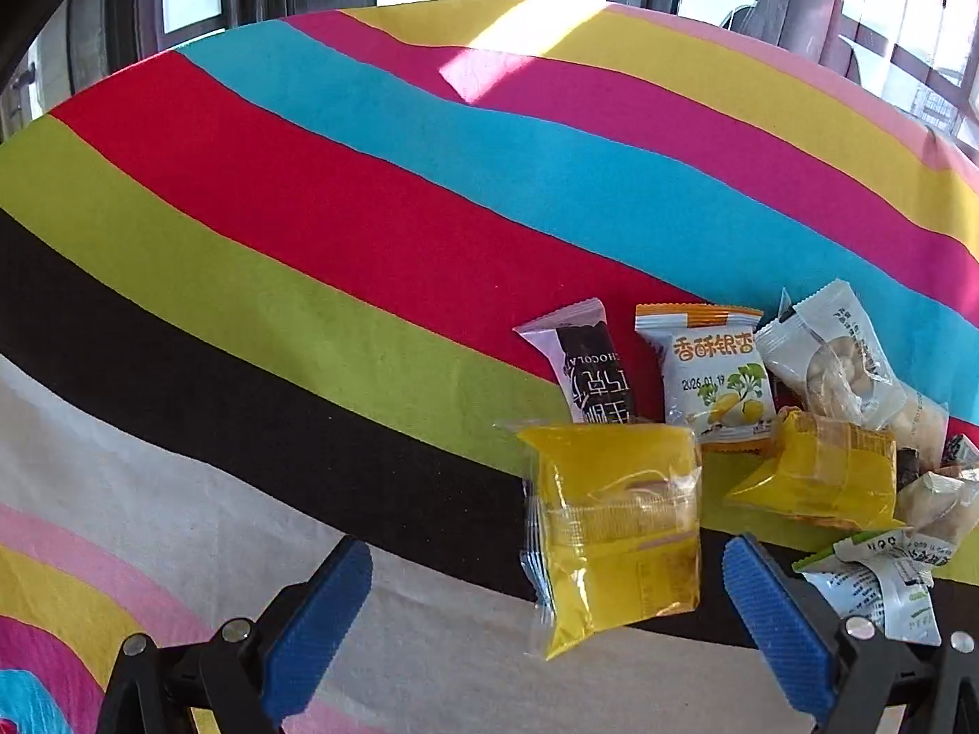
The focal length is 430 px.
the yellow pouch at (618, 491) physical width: 4.8 cm
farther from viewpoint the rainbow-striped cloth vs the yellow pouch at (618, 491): the rainbow-striped cloth
